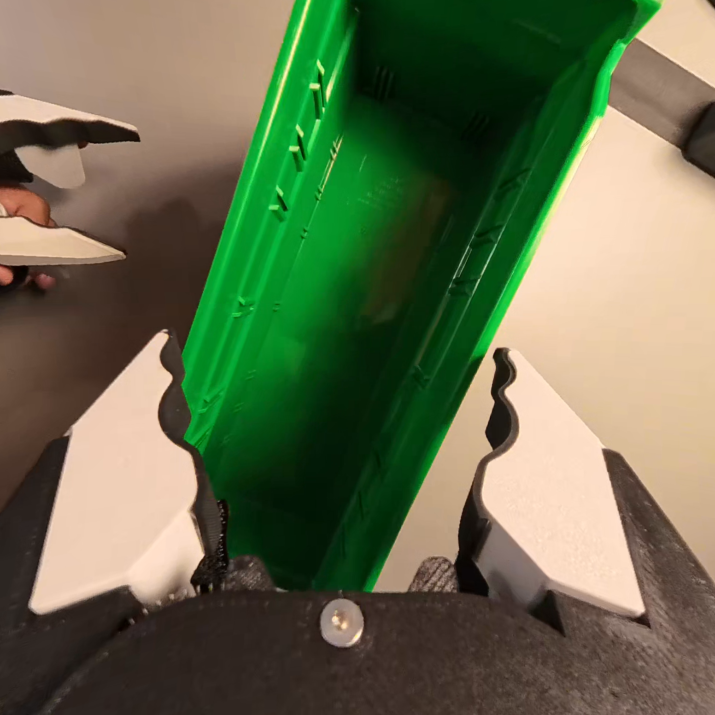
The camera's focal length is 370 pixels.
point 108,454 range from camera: 8 cm
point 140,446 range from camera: 8 cm
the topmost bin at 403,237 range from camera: 22 cm
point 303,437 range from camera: 24 cm
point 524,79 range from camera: 17 cm
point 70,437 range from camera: 8 cm
